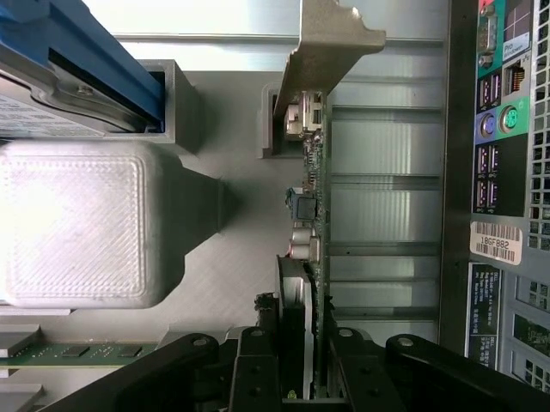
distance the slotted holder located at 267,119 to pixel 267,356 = 10.2 centimetres
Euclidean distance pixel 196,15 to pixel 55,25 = 13.5 centimetres
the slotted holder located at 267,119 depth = 15.3 centimetres
